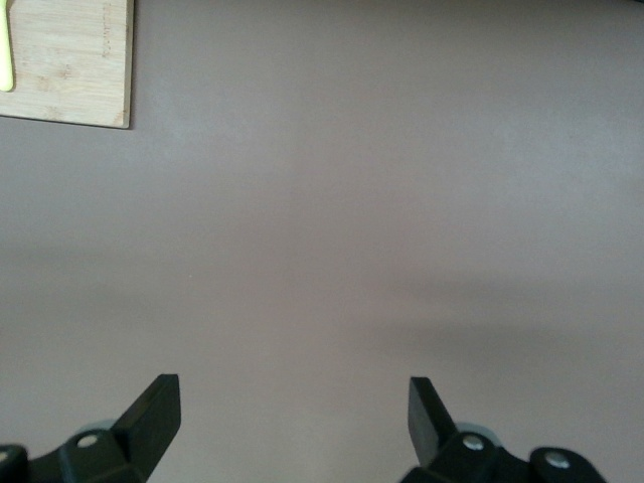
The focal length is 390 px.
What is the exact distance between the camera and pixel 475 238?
55.8 centimetres

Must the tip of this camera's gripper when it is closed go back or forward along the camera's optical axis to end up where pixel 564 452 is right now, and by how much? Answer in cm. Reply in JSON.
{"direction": "back", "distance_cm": 6.6}

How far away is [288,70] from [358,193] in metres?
0.193

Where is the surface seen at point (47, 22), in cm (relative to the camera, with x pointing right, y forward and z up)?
(-36.7, 51.2, 29.2)

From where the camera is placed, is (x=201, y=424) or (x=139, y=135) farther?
(x=201, y=424)

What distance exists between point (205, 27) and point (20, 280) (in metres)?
0.458

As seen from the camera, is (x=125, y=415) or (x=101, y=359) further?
(x=101, y=359)

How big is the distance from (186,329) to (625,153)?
67.8 cm

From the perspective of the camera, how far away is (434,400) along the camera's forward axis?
0.128 metres

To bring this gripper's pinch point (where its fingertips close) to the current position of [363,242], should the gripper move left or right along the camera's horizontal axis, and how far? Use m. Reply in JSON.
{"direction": "right", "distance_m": 0.067}

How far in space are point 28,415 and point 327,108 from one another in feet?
2.164

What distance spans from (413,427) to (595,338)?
579mm

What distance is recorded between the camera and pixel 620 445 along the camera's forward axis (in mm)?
598

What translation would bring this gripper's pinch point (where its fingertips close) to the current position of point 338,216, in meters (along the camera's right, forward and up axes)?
(0.031, 0.393, 0.097)

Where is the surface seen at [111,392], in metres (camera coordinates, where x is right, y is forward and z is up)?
(-0.332, 0.601, -0.233)

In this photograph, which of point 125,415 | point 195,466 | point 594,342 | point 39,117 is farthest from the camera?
point 195,466

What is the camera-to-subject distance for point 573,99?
0.528 meters

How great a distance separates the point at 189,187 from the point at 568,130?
535 mm

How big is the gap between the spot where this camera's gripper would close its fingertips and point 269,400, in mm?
478

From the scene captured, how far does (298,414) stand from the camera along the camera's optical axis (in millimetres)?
601

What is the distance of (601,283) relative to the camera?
22.20 inches

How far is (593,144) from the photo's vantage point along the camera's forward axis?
1.760 feet

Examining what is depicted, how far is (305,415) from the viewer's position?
1.972 ft

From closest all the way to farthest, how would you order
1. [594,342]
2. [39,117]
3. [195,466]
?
[39,117] < [594,342] < [195,466]

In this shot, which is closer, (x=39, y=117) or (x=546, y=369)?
(x=39, y=117)

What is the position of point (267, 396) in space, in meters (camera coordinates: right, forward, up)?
(-0.088, 0.598, -0.237)

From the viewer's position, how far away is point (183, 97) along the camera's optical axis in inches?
21.09
